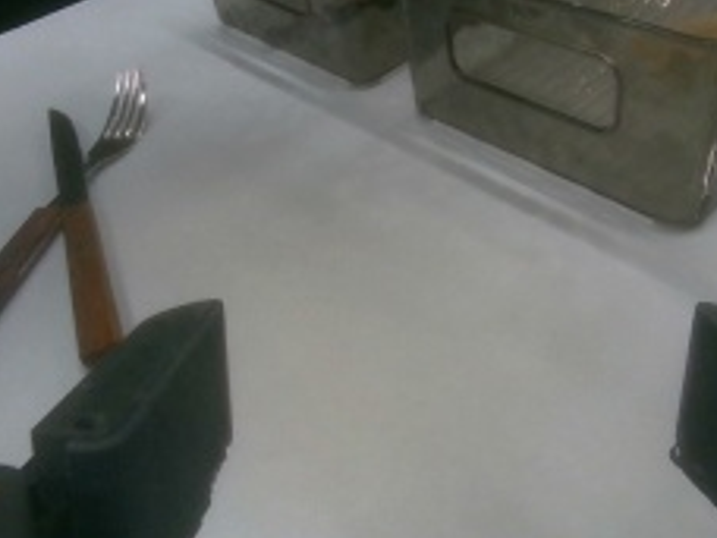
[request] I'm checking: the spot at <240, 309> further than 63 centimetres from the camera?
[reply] No.
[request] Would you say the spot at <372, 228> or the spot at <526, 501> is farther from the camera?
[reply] The spot at <372, 228>.
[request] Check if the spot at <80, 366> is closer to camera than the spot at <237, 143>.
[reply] Yes.
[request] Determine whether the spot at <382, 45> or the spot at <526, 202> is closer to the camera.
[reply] The spot at <526, 202>.
